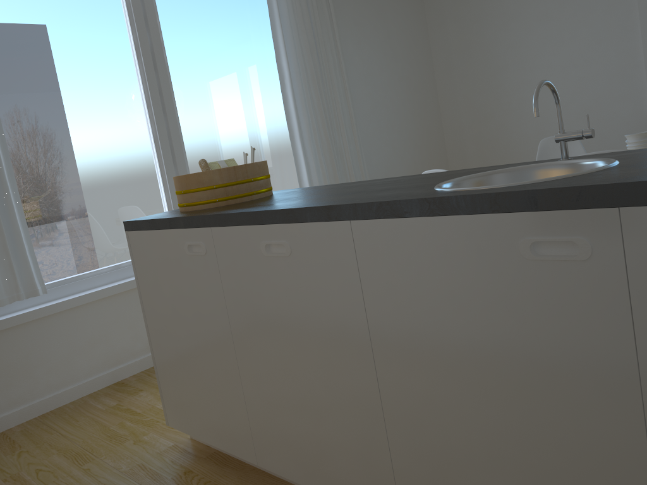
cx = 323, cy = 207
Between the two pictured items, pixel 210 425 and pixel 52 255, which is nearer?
pixel 210 425

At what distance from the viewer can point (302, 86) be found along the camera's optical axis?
420 centimetres

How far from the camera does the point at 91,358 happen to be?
3.09m

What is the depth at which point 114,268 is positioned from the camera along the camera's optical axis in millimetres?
3289

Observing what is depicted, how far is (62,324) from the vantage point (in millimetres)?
2992

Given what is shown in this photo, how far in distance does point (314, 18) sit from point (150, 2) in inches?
52.3

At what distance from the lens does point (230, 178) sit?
2.06 meters

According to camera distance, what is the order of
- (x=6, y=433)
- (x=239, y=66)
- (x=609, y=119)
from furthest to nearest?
(x=609, y=119)
(x=239, y=66)
(x=6, y=433)

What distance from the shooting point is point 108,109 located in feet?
10.9

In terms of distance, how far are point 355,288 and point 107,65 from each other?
2612 mm

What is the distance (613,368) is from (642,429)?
110mm

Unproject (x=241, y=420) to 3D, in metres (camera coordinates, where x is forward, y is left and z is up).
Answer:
(1.87, 0.27, -0.71)

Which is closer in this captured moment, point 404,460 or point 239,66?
point 404,460

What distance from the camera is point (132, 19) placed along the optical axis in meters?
3.45

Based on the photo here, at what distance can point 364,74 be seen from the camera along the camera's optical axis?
4.87 metres

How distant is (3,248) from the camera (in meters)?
2.71

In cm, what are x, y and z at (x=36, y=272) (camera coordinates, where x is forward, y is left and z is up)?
(287, 147, -33)

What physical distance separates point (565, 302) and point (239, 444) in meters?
1.32

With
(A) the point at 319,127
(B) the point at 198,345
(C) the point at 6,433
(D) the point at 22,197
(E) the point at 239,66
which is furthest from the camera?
(A) the point at 319,127

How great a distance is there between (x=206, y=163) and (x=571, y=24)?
145 inches

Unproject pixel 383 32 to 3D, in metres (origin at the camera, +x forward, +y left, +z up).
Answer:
(5.08, -0.55, 1.59)

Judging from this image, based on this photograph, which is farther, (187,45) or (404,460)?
(187,45)

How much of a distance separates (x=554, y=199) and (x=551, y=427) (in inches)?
17.7
